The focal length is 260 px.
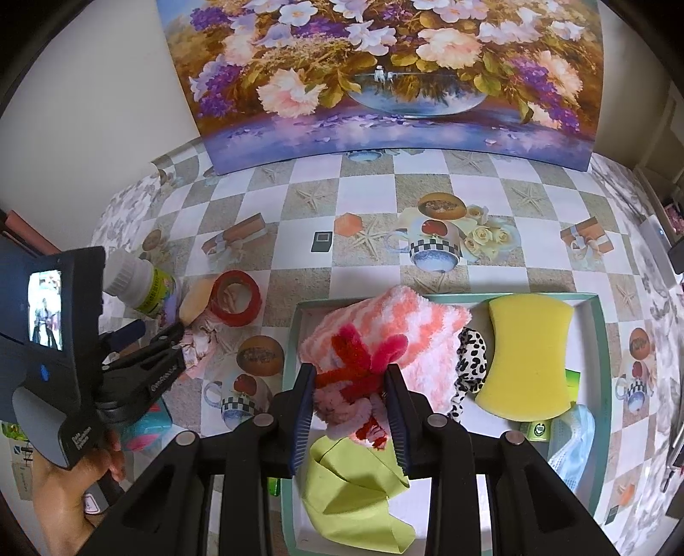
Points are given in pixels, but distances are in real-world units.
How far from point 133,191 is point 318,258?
56.4 cm

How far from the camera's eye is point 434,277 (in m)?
0.238

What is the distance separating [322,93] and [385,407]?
13.30 inches

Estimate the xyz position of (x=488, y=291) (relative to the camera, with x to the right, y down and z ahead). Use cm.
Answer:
(13.4, -1.0, 22.3)

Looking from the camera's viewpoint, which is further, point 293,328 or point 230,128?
point 230,128

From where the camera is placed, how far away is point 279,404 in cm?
8.9

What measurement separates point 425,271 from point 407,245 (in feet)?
0.109

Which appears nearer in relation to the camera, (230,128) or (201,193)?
(230,128)

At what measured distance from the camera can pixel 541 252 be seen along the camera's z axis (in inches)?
8.79

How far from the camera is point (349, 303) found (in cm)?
21.2

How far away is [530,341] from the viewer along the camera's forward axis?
161mm

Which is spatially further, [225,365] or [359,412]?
[225,365]

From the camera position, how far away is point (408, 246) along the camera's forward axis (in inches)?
9.94

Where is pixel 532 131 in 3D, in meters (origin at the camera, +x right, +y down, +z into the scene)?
(0.250, -0.230, 0.231)

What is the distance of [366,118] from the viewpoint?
10.76 inches

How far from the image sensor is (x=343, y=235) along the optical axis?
27.0 cm

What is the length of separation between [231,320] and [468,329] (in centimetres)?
21.1

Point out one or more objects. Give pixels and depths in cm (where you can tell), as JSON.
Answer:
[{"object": "checkered printed tablecloth", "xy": [363, 265], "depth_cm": 25.5}, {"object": "plain cream wall", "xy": [107, 85]}, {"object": "large flower painting", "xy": [384, 72]}]
